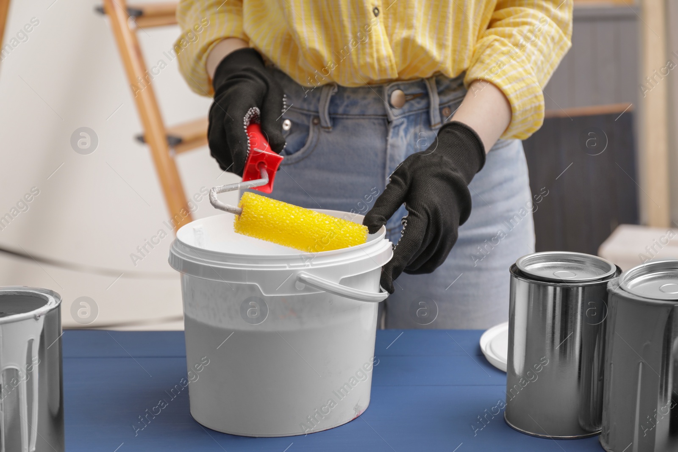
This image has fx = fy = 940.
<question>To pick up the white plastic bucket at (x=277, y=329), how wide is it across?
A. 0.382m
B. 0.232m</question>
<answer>B</answer>
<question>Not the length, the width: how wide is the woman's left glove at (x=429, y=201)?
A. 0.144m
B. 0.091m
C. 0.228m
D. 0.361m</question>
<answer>B</answer>
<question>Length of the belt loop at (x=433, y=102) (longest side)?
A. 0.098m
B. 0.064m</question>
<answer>B</answer>
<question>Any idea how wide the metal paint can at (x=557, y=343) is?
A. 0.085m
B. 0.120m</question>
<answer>A</answer>
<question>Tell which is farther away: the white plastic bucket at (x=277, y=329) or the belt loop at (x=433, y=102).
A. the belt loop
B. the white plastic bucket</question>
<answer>A</answer>
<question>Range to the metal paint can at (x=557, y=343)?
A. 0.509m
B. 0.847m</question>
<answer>B</answer>
